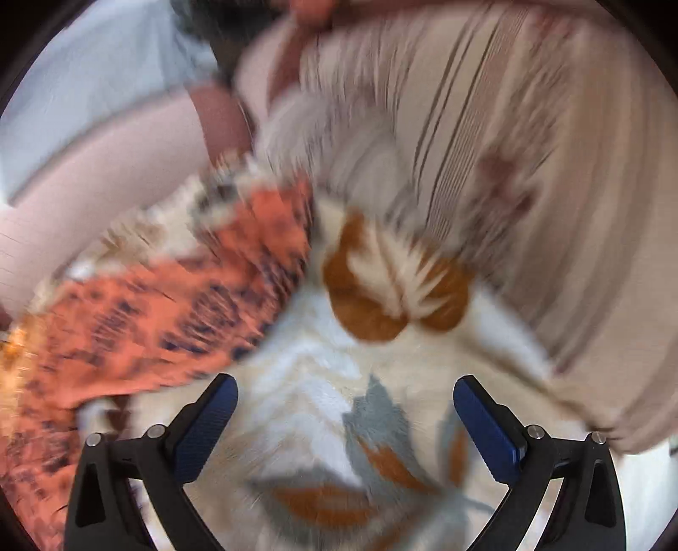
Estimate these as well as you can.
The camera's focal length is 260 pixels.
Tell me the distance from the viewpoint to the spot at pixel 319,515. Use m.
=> 0.107 meters
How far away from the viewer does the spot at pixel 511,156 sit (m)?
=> 0.144 meters
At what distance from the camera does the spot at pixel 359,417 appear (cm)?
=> 14.7 centimeters
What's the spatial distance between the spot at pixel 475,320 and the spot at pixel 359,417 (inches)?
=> 3.7 inches
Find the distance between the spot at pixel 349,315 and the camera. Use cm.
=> 19.5 centimeters
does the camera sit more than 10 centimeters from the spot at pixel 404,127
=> Yep
